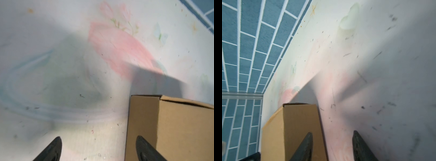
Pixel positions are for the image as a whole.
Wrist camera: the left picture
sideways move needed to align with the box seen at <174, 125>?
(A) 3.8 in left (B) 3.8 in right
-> B
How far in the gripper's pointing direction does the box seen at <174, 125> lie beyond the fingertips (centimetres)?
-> 1.9 cm
